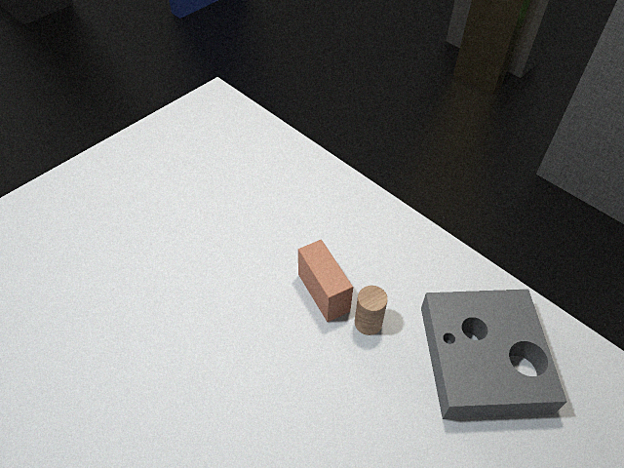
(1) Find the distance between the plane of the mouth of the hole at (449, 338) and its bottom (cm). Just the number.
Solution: 2
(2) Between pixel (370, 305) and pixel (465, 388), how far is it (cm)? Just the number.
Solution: 16
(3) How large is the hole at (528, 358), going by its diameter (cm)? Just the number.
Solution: 5
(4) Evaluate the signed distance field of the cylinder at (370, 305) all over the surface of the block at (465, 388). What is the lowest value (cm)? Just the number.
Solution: 6
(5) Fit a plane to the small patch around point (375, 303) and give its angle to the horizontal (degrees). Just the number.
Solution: 0
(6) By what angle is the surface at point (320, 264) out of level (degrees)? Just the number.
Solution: 0
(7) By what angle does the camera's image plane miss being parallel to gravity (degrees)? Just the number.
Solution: 52
